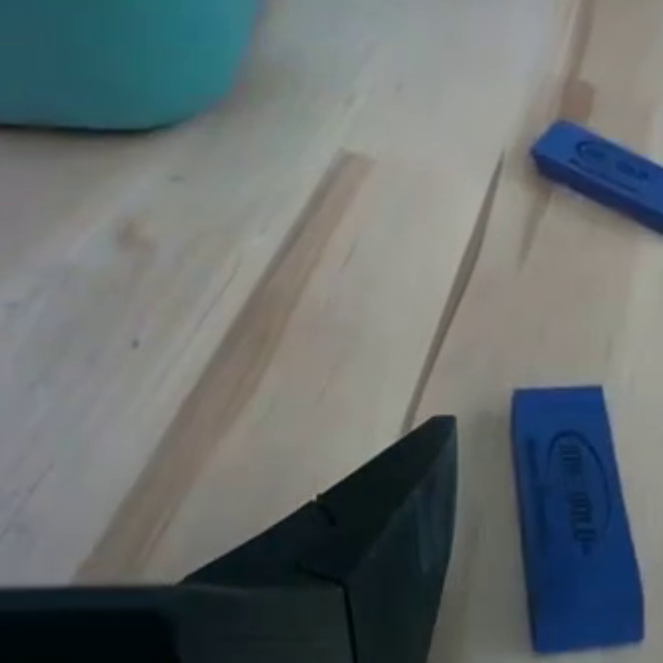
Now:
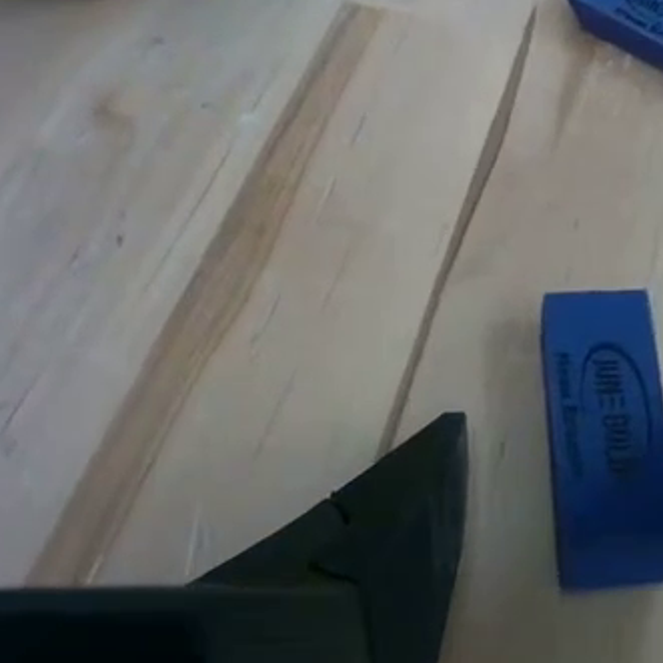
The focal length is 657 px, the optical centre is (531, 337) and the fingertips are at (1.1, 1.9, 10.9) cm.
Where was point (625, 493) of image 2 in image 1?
[590, 562]
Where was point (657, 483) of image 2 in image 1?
[618, 555]
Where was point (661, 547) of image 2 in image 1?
[623, 612]
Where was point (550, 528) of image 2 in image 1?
[522, 599]
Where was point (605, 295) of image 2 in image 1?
[567, 391]
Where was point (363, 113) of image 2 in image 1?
[355, 240]
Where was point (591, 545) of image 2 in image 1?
[562, 609]
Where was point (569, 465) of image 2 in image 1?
[539, 539]
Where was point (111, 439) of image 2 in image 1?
[119, 519]
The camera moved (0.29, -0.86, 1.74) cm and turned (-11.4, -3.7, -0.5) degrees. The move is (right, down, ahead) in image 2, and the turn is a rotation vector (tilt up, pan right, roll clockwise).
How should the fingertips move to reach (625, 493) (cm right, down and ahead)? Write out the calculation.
In image 1: (590, 562)
Lens distortion: small
With the camera's turn undone = (590, 562) rotated by (11.4, 3.7, 0.5) degrees = (628, 425)
Parallax in y = 425 − 493 = -68 px
Pixels from centre = 425 − 337 = 88 px
Depth = (focal length × move down − pixels from centre × move ahead) ÷ parallax = (657 × (-0.86) − 88 × 1.74) ÷ (-68) = (-565.02 − 153.12) ÷ (-68) = -718.14 ÷ (-68) = 10.6 cm
Right of the camera = (x − centre x) × depth ÷ focal length = (625 − 531) × 10.6 ÷ 657 = 1.5 cm
Down from the camera = (y − centre y) × depth ÷ focal length = (493 − 337) × 10.6 ÷ 657 = 2.5 cm
From the fingertips = (right, down, depth) − fingertips = (1.5, 2.5, 10.6) − (1.1, 1.9, 10.9) = (0.4, 0.6, -0.3) cm
Between the fingers? yes
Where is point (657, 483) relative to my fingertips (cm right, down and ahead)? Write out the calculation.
In image 1: (618, 555)
Lens distortion: small
With the camera's turn undone = (618, 555) rotated by (11.4, 3.7, 0.5) degrees = (656, 419)
Parallax in y = 419 − 483 = -64 px
Pixels from centre = 419 − 337 = 82 px
Depth = (focal length × move down − pixels from centre × move ahead) ÷ parallax = (657 × (-0.86) − 82 × 1.74) ÷ (-64) = (-565.02 − 142.68) ÷ (-64) = -707.7 ÷ (-64) = 11.1 cm
Right of the camera = (x − centre x) × depth ÷ focal length = (657 − 531) × 11.1 ÷ 657 = 2.1 cm
Down from the camera = (y − centre y) × depth ÷ focal length = (483 − 337) × 11.1 ÷ 657 = 2.5 cm
From the fingertips = (right, down, depth) − fingertips = (2.1, 2.5, 11.1) − (1.1, 1.9, 10.9) = (1.0, 0.6, 0.2) cm
Between the fingers? yes
